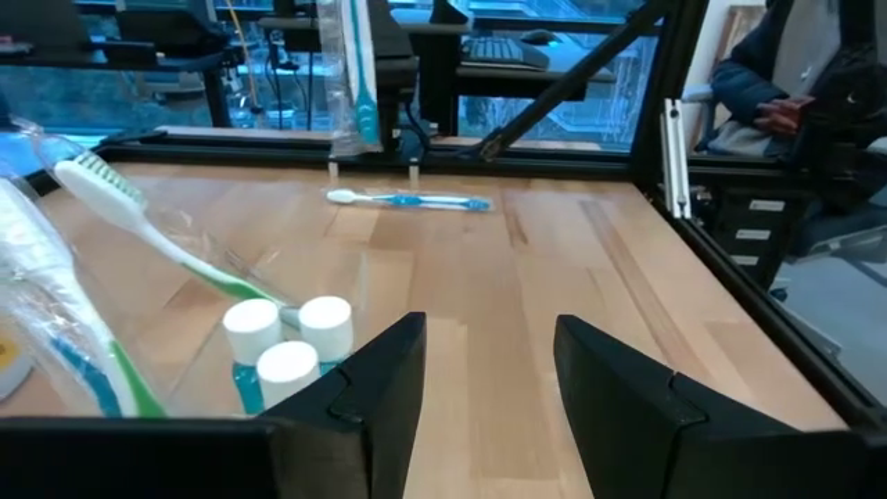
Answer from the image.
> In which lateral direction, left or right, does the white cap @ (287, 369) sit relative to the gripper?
left
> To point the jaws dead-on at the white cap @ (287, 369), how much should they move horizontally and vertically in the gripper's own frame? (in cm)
left 7.1, down 4.3
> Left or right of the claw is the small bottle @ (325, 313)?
left
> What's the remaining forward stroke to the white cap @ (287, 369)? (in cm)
4.7
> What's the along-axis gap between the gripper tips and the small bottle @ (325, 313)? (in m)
0.078
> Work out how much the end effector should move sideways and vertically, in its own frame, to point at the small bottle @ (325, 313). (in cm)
left 6.4, down 3.6
